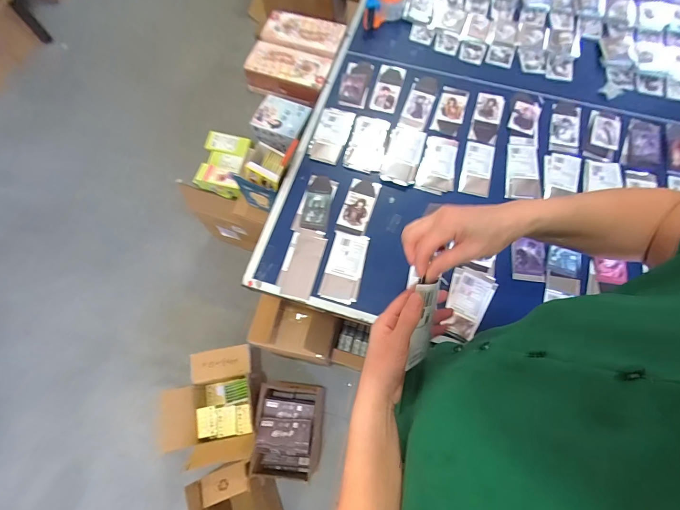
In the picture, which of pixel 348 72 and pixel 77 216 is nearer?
pixel 348 72

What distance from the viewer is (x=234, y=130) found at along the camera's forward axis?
2.138 m

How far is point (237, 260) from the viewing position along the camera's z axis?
5.846 feet

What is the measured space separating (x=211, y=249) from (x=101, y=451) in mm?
979

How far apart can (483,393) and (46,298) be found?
2174 millimetres

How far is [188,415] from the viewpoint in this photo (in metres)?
1.226

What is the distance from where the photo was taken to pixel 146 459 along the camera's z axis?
1382 millimetres

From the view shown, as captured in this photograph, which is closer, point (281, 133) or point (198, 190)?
point (281, 133)

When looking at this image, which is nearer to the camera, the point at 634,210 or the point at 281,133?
the point at 634,210

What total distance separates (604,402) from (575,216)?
0.255 meters

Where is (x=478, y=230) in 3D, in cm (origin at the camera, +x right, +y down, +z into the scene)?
(14.4, -2.5, 35.8)

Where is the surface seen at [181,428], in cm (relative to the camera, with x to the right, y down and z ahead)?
(-55.2, 60.6, 119.8)

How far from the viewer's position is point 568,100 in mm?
1003

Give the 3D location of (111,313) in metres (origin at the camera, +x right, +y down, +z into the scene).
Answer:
(-1.111, 0.284, 1.694)

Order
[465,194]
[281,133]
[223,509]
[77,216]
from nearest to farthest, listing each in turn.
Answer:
[465,194] → [281,133] → [223,509] → [77,216]

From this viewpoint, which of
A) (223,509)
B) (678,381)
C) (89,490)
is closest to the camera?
(678,381)

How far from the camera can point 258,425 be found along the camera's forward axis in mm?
1137

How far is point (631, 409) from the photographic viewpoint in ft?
0.566

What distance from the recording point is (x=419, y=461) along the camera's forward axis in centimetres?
25.0

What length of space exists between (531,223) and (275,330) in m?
0.855

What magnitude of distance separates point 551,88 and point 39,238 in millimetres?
2335

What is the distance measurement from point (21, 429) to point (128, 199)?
1.147m

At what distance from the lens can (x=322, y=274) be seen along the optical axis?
0.805m
